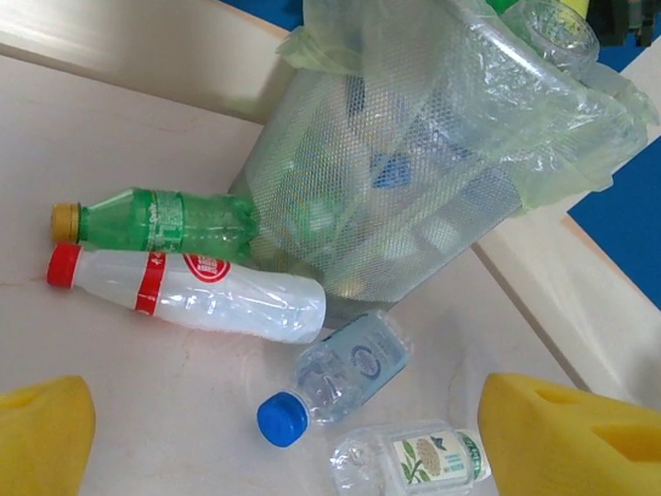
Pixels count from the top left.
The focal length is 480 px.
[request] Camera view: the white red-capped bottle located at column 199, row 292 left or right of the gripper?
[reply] Left
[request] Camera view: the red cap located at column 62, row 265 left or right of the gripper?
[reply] Left
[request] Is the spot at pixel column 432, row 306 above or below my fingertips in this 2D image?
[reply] Above
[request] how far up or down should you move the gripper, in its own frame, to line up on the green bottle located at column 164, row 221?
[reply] 3.3in down
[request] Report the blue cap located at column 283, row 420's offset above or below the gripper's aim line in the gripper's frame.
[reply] 6.9in down
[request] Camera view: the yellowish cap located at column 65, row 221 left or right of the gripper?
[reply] Left
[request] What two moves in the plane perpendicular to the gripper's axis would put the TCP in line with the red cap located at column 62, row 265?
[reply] 5.8in to the left and 3.6in down
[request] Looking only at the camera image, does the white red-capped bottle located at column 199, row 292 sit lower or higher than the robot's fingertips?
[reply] Higher
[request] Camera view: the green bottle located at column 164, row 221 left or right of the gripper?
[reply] Left
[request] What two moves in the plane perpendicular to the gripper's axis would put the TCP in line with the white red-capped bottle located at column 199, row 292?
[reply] 2.3in to the left and 4.7in down
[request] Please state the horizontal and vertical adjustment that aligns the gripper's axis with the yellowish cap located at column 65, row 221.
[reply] 6.2in to the left and 3.0in down
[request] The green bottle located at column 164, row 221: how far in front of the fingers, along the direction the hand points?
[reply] Roughly 10.1in
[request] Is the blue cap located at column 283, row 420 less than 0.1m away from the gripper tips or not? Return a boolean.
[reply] False
